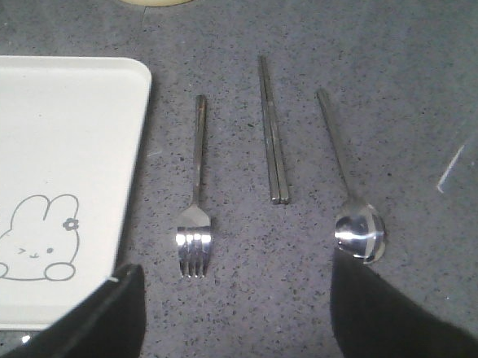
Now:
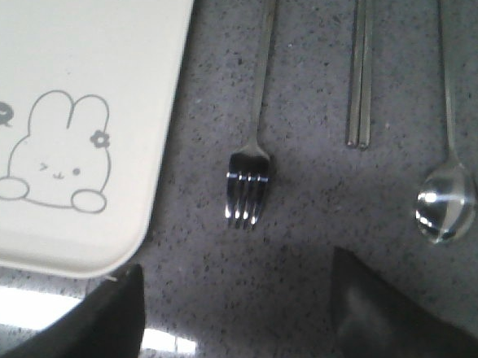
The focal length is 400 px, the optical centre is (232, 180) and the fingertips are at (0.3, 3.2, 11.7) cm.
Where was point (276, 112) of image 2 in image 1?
[214, 187]
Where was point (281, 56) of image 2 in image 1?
[213, 152]
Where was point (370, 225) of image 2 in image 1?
[303, 257]
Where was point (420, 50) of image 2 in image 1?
[315, 135]
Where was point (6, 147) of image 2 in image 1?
out of view
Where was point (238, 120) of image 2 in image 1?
[184, 197]
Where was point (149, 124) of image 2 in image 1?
[111, 208]
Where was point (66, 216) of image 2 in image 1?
[39, 285]
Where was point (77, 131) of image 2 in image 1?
[52, 221]
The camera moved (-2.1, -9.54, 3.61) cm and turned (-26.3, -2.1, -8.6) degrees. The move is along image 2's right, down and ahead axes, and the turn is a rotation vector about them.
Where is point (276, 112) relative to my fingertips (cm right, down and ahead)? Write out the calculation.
Same point in image 1: (214, 187)
Lens distortion: small
Without the rotation = (214, 187) rotated by (26.3, 2.1, 8.6) degrees = (242, -10)
Parallax in y = -10 − 112 = -122 px
Pixels from centre = -10 − 180 = -190 px
Depth = (focal length × move down − pixels from centre × move ahead) / parallax = (400 × (-9.54) − (-190) × 3.61) / (-122) = (-3816 − (-685.9)) / (-122) = -3130.1 / (-122) = 25.7 cm
Right of the camera = (x − centre x) × depth / focal length = (276 − 232) × 25.7 / 400 = 2.8 cm
Down from the camera = (y − centre y) × depth / focal length = (112 − 180) × 25.7 / 400 = -4.4 cm
From the fingertips = (right, down, depth) − fingertips = (2.8, -4.4, 25.7) − (0.3, 3.2, 11.7) = (2.5, -7.6, 14.0) cm
Between the fingers? no
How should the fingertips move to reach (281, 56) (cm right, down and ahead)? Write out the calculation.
Same point in image 1: (213, 152)
Lens distortion: small
Without the rotation = (213, 152) rotated by (26.3, 2.1, 8.6) degrees = (247, -55)
Parallax in y = -55 − 56 = -111 px
Pixels from centre = -55 − 180 = -235 px
Depth = (focal length × move down − pixels from centre × move ahead) / parallax = (400 × (-9.54) − (-235) × 3.61) / (-111) = (-3816 − (-848.35)) / (-111) = -2967.65 / (-111) = 26.7 cm
Right of the camera = (x − centre x) × depth / focal length = (281 − 232) × 26.7 / 400 = 3.3 cm
Down from the camera = (y − centre y) × depth / focal length = (56 − 180) × 26.7 / 400 = -8.3 cm
From the fingertips = (right, down, depth) − fingertips = (3.3, -8.3, 26.7) − (0.3, 3.2, 11.7) = (3.0, -11.5, 15.0) cm
Between the fingers? no
